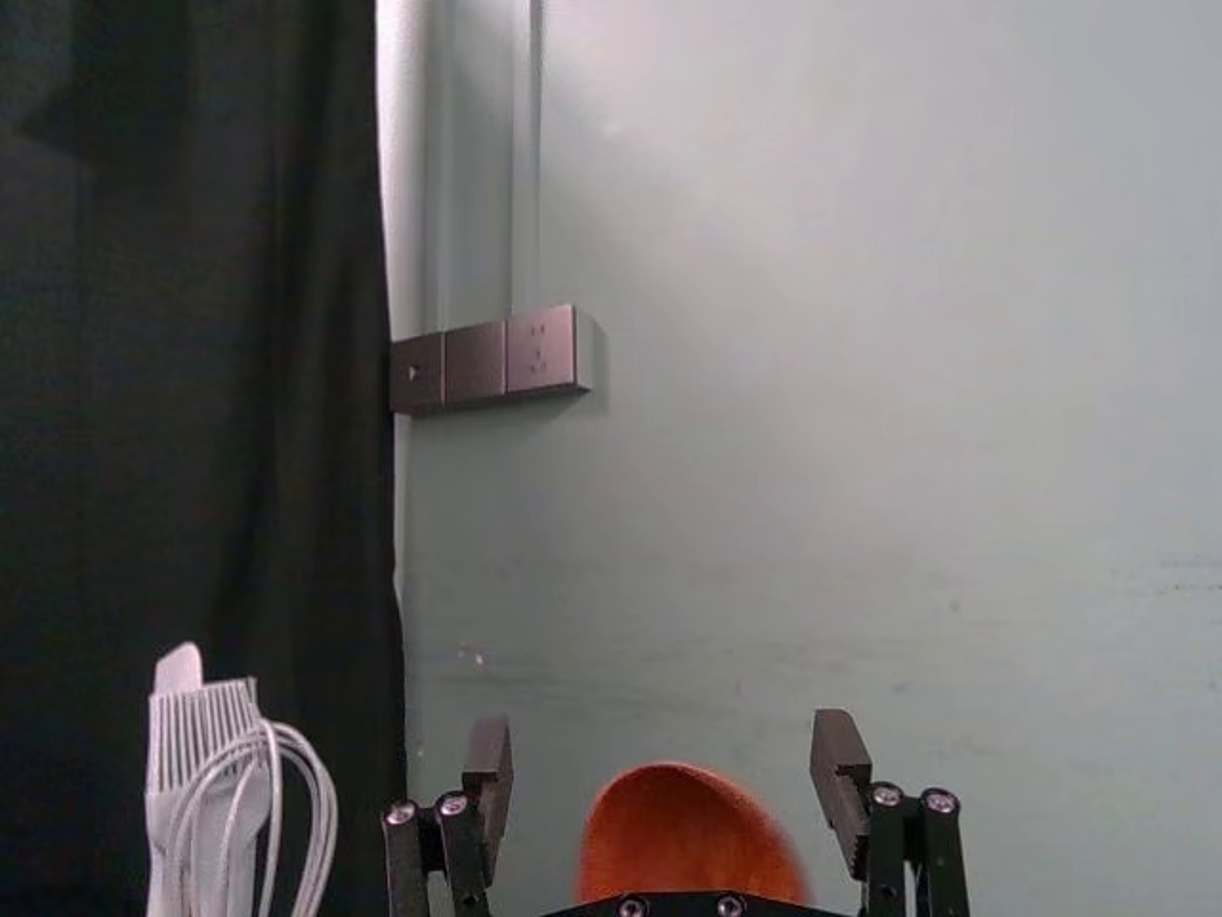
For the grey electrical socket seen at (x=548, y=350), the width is 0.093 m.
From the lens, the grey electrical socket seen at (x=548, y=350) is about 0.787 m away.
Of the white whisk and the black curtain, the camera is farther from the black curtain.
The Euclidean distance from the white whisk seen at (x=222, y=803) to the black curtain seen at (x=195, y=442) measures 0.635 m.
